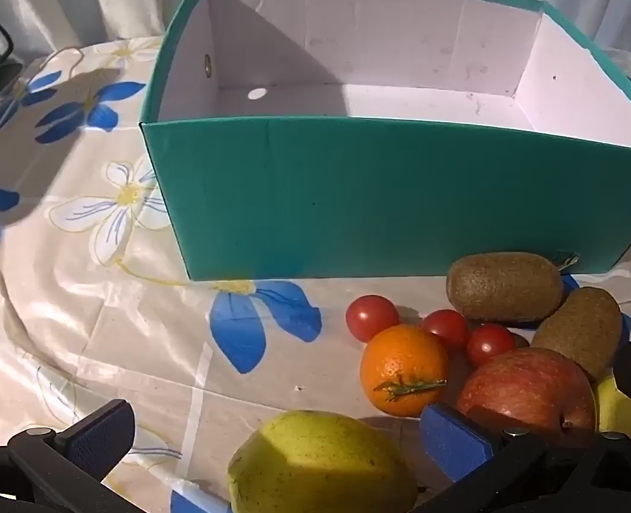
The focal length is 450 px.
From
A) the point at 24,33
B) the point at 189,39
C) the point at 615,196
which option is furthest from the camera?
the point at 24,33

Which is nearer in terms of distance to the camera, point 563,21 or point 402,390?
point 402,390

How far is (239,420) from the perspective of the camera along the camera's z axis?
0.200 m

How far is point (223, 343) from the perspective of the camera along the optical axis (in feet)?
0.733

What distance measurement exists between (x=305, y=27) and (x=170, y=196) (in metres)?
0.213

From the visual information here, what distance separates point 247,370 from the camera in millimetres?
216

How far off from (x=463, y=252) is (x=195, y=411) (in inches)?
6.41

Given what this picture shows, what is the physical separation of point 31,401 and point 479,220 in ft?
0.825

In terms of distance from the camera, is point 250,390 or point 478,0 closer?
point 250,390

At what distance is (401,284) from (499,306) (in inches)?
2.33

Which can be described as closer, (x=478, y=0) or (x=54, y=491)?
(x=54, y=491)

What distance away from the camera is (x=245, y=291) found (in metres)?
0.243

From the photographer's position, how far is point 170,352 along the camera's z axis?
8.61 inches

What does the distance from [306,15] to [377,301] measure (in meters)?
0.237

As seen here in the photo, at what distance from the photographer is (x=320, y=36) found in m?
0.333

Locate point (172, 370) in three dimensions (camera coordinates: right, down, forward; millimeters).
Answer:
(-72, 57, 213)

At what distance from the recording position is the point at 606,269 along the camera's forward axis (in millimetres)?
259

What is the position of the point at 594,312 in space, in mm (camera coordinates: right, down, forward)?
(149, 26, 204)

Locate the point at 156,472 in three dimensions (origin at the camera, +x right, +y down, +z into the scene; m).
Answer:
(-0.073, 0.099, 0.180)

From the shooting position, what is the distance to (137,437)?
190mm

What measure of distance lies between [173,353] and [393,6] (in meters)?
0.301

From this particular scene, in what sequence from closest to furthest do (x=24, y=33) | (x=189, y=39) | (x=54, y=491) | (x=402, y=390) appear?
(x=54, y=491) → (x=402, y=390) → (x=189, y=39) → (x=24, y=33)

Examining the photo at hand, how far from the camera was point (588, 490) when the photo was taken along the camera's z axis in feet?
0.207
